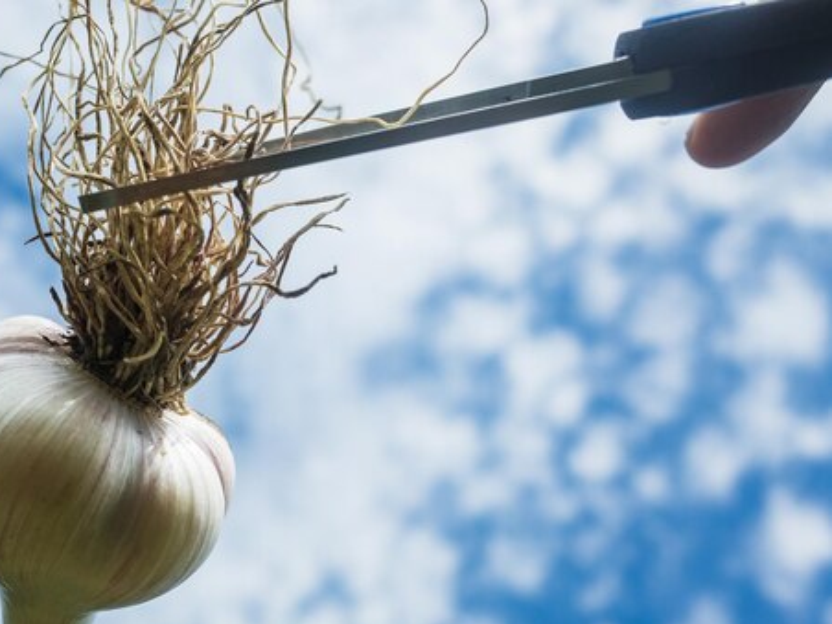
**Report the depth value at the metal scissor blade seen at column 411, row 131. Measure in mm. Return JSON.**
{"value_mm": 307}

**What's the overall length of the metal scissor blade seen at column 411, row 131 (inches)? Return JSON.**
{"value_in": 4}

